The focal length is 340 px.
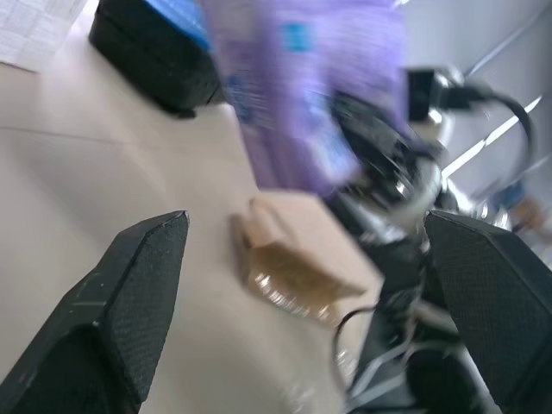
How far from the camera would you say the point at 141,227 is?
0.08 meters

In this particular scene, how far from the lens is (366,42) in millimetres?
159

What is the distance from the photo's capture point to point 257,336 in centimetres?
32.2

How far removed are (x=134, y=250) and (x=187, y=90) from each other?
42.0cm

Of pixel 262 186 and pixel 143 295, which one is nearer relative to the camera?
pixel 143 295

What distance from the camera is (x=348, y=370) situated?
1.356 ft

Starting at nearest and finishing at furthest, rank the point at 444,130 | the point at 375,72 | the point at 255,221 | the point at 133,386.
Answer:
1. the point at 133,386
2. the point at 375,72
3. the point at 444,130
4. the point at 255,221

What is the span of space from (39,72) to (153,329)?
1.140ft

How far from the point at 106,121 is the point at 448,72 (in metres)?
0.32

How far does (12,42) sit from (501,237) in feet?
1.14

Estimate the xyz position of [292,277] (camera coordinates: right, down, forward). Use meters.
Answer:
(0.019, 0.082, 0.403)

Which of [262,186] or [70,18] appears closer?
[262,186]

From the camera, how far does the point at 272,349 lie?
12.84 inches

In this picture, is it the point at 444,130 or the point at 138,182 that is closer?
the point at 444,130

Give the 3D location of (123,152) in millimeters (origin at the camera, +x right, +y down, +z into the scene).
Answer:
(-156, -57, 347)

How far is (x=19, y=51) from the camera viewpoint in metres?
0.28

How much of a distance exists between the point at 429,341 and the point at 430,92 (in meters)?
0.21

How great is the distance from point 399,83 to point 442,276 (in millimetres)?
118

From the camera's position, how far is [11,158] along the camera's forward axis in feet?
0.77

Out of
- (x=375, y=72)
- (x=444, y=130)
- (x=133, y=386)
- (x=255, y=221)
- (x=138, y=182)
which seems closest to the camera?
(x=133, y=386)

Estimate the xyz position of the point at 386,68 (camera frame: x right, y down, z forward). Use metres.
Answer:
(0.055, -0.069, 0.168)

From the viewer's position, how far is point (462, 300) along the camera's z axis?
83mm

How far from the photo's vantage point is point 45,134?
27.7 centimetres
